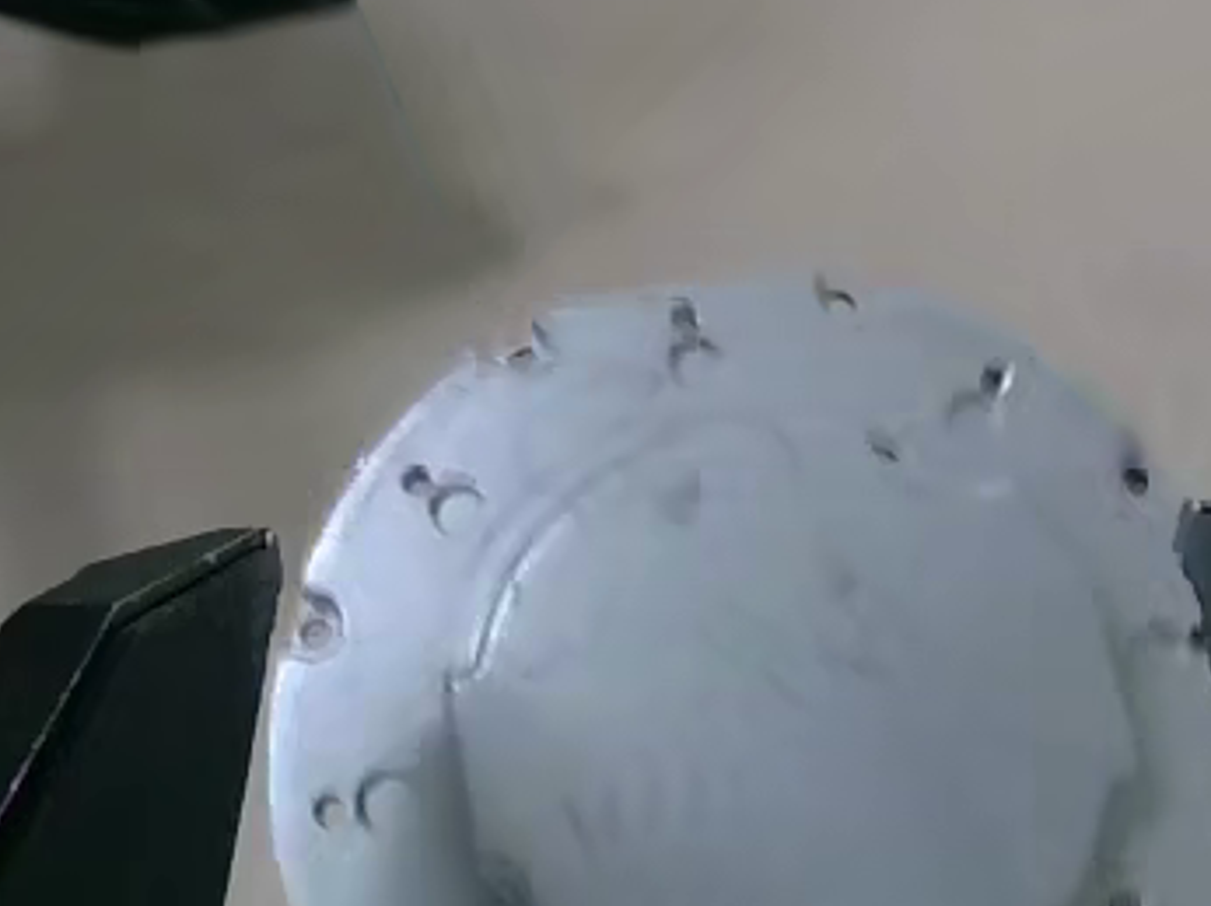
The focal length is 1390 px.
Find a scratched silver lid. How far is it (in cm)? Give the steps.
Position in the image: (754, 781)
Edge pixels: (283, 878), (1206, 660)
Size in the image = sqrt((1206 - 283)**2 + (878 - 660)**2) = 948 px
Actual size ~ 6.8 cm
Depth = focal length * actual size / size in the image = 1390 * 6.8 / 948 = 10.0 cm
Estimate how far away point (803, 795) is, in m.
0.096
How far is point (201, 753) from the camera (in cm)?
8.5
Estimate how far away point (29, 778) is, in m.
0.066
